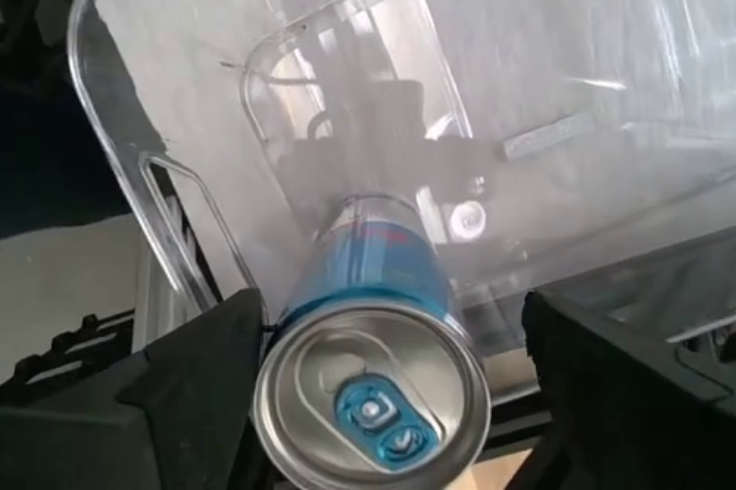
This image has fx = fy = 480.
The slim blue soda can at (374, 393) sits 2.0 centimetres from the gripper's fingertips.
